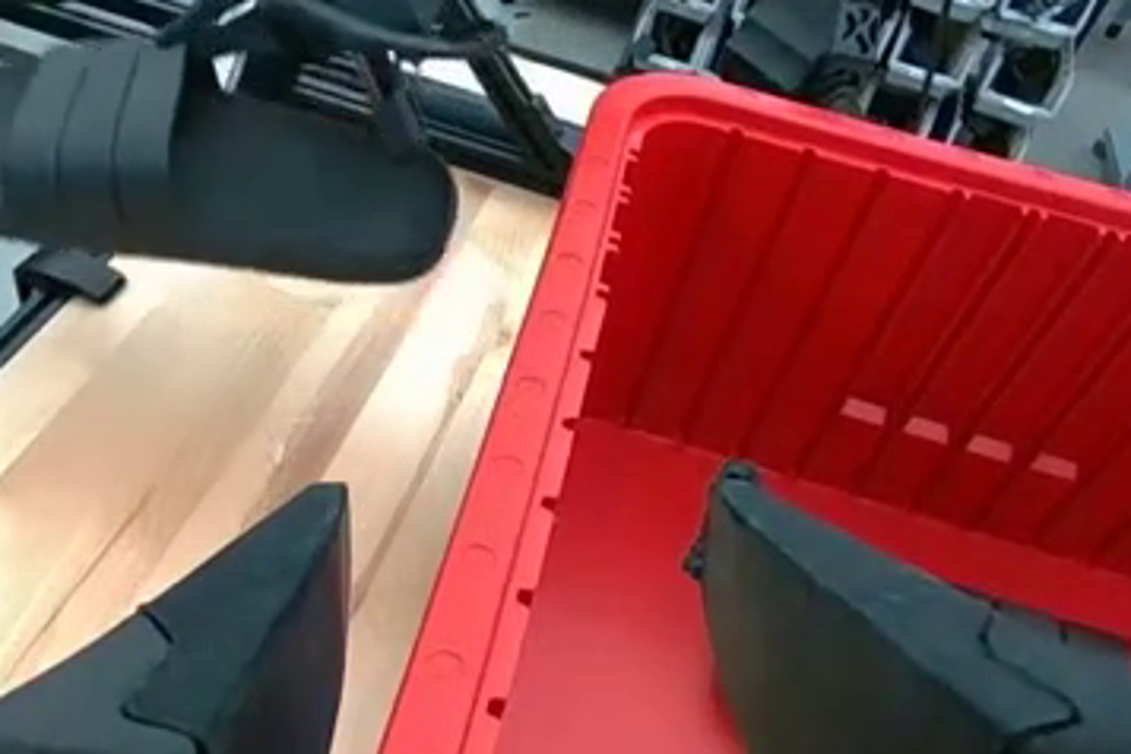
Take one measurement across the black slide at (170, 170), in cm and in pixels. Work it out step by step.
Physical size ~ 9.4 cm
Edges: (160, 255), (185, 51)
Size in the image = sqrt((185 - 160)**2 + (255 - 51)**2) = 206 px
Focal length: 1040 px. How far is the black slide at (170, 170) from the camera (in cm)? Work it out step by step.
Distance = focal length * physical size / size in the image = 1040 * 9.4 / 206 = 47.5 cm
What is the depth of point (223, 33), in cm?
47.1
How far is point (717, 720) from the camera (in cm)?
45.8
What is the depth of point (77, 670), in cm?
6.6
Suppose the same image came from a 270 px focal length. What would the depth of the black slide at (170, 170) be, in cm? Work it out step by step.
Distance = focal length * physical size / size in the image = 270 * 9.4 / 206 = 12.3 cm
